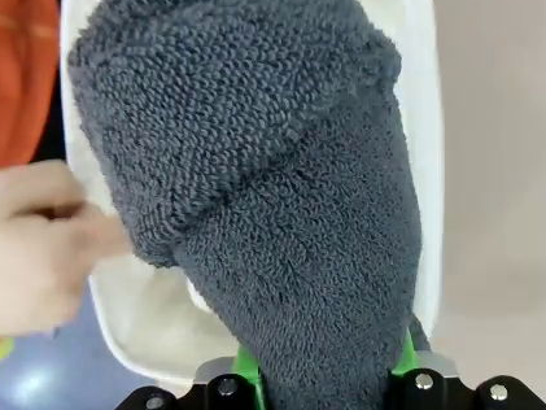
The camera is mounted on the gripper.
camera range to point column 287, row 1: 0.089 m
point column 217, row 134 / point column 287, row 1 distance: 0.030 m
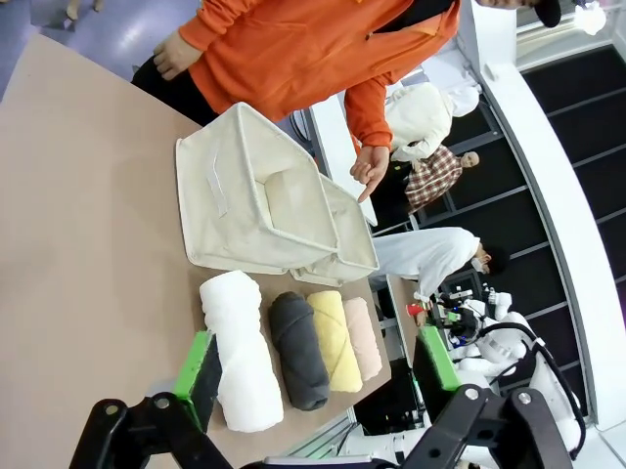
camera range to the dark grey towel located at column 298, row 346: 0.583 m
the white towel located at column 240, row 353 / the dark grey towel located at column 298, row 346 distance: 0.171 m
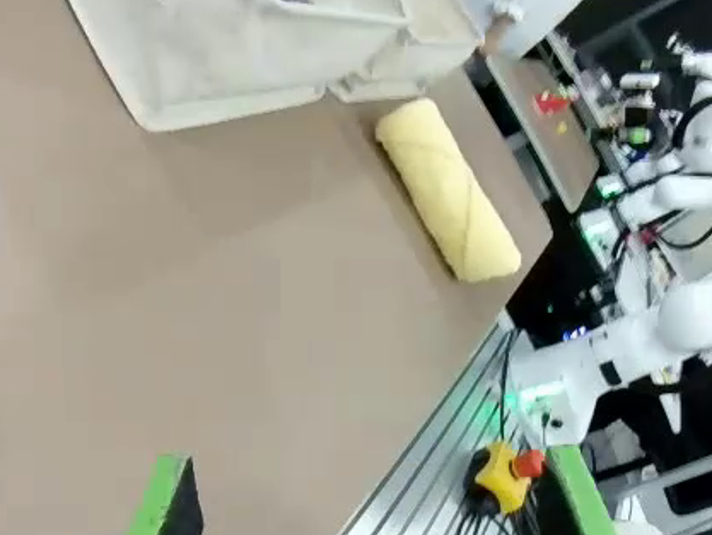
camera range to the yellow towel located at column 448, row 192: 0.682 m
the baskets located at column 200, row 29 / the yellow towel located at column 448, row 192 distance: 0.370 m
